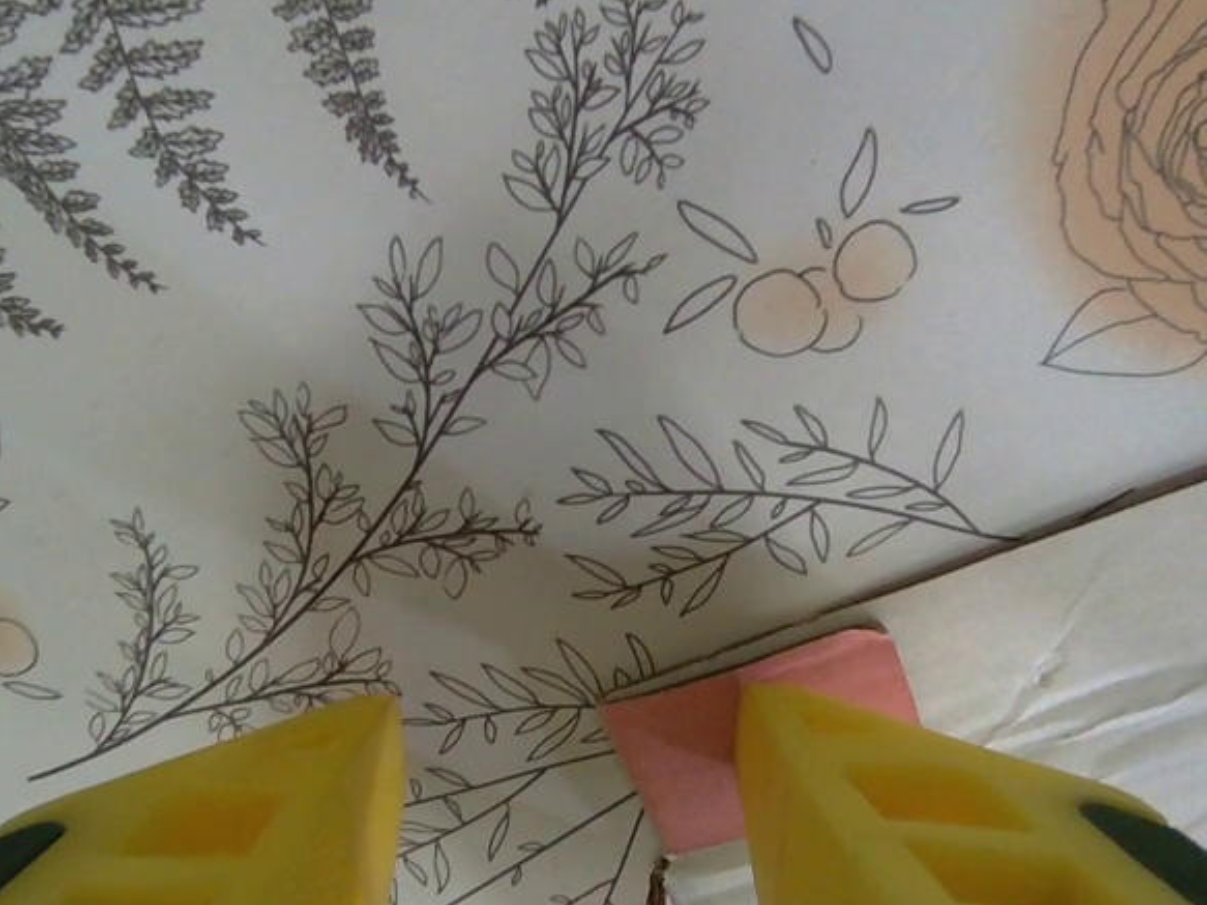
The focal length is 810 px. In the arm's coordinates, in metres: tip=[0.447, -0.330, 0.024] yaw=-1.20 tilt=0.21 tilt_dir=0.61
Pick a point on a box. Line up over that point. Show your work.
Box: pixel (1063, 620)
Spot straight below the gripper: (568, 703)
Error right in the picture ≈ 0.056 m
Error up in the picture ≈ 0.012 m
Picture right, in the arm's axes = (cos(yaw), sin(yaw)) = (cos(-1.20), sin(-1.20)) = (0.362, -0.932)
Picture up, in the arm's axes = (-sin(yaw), cos(yaw)) = (0.932, 0.362)
Move = error right * picture right + error up * picture up = 0.056 * (0.362, -0.932) + 0.012 * (0.932, 0.362) = (0.031, -0.048) m
New position = tip + move = (0.447, -0.330) + (0.031, -0.048) = (0.478, -0.378) m
Length of the move = sqrt(0.031^2 + (-0.048)^2) = 0.057 m
Lined up before moving (within 0.02 m)? 0.057 >= 0.02, so no
